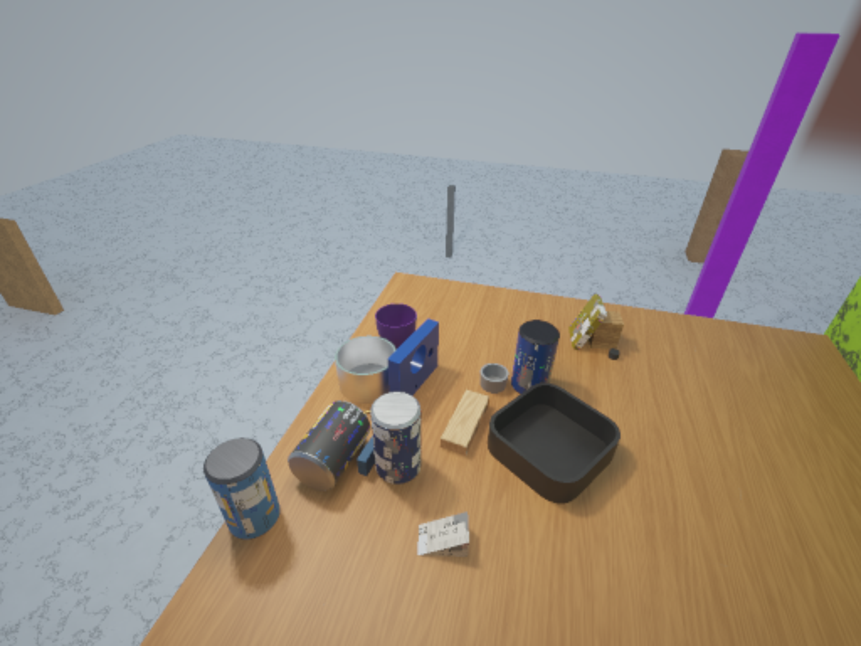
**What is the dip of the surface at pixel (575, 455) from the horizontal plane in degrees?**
0°

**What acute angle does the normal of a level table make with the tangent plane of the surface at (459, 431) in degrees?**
89°

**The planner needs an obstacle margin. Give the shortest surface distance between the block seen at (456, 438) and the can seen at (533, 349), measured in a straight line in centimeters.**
5.9 centimeters

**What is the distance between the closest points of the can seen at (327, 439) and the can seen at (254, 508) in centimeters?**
3.1 centimeters

